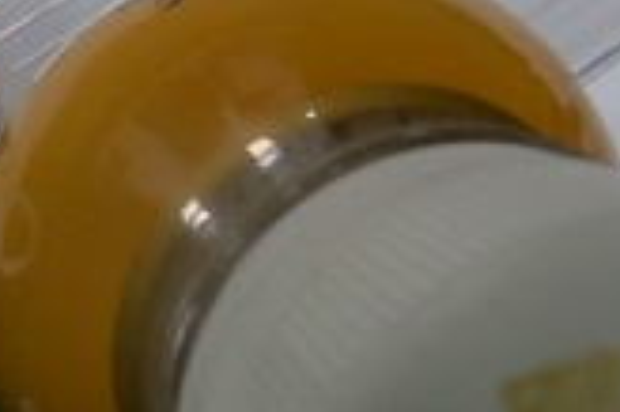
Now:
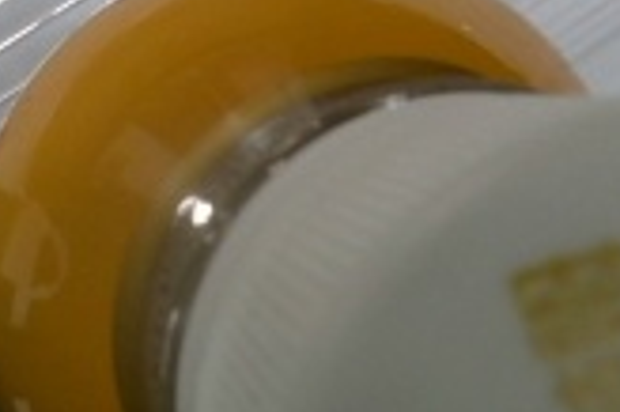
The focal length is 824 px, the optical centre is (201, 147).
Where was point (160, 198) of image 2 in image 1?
moved
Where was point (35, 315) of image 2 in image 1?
moved
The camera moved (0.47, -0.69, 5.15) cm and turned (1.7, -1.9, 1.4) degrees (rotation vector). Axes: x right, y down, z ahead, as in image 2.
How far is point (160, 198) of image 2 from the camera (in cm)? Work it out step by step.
Match in image 1: it moved, so can't triangulate
Depth by eye ≈ 7.8 cm
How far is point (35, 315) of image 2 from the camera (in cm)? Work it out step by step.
Match in image 1: it moved, so can't triangulate
Depth by eye ≈ 8.2 cm
